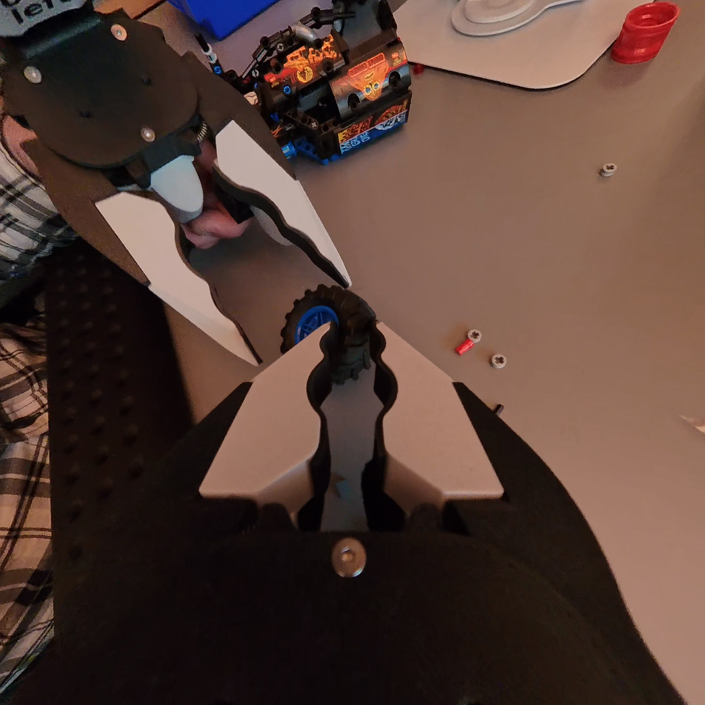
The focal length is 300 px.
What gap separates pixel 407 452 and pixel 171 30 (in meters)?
0.744

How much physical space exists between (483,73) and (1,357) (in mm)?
481

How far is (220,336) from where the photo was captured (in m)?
0.158

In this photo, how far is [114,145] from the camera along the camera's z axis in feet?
0.434

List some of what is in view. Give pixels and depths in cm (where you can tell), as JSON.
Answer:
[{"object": "part-built lego vehicle", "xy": [334, 100], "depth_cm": 21.6}, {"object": "grey mat", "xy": [516, 58], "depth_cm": 25.1}, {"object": "wheel", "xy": [328, 317]}, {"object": "red cup", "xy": [644, 32], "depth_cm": 20.7}]

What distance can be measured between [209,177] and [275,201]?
0.061 m

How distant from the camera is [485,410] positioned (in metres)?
0.084

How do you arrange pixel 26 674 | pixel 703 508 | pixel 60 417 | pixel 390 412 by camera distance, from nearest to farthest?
1. pixel 390 412
2. pixel 703 508
3. pixel 60 417
4. pixel 26 674

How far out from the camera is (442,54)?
0.278 metres

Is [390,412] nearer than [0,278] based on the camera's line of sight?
Yes

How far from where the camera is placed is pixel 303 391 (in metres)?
0.090

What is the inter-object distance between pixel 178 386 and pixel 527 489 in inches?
8.47

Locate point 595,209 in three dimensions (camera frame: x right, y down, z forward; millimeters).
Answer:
(153, -90, 187)

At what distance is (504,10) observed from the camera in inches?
10.46

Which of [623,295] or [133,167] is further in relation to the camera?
[623,295]

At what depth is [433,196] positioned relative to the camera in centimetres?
22.3

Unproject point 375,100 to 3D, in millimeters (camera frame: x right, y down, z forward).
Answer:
(17, -186, 218)

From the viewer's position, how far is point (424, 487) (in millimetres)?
65
